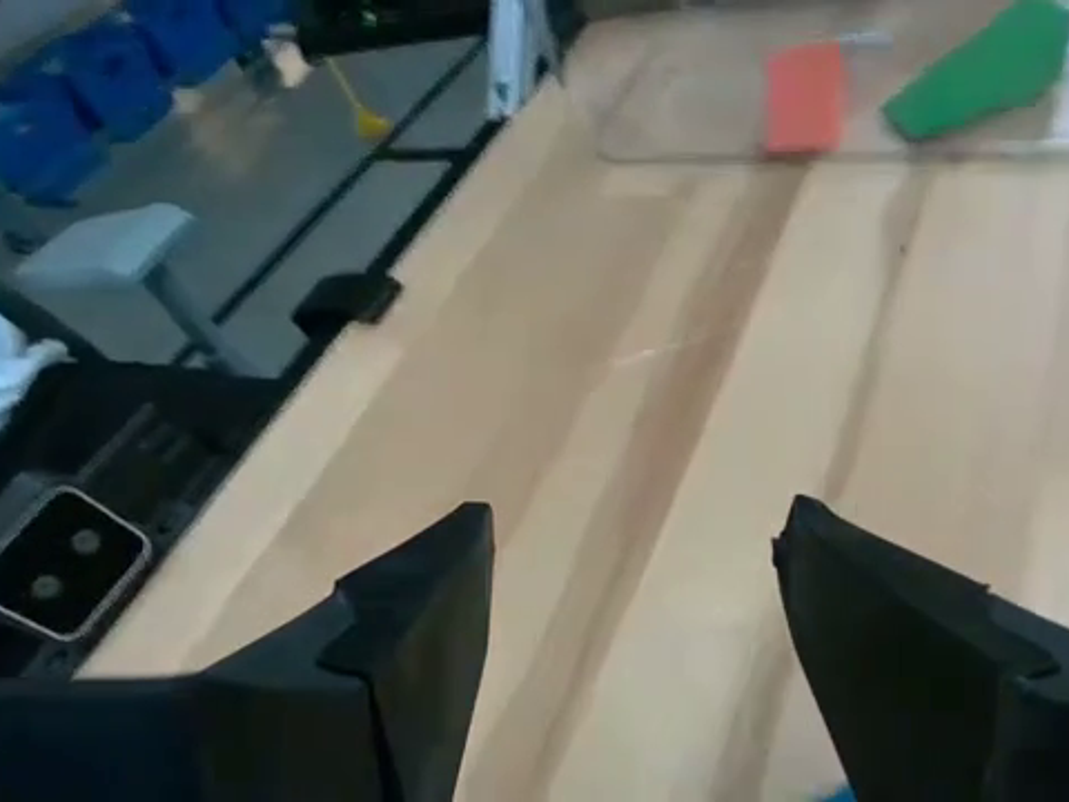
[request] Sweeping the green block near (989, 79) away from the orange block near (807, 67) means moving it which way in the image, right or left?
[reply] right
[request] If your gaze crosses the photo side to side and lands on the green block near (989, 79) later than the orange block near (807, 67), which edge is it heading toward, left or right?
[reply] right
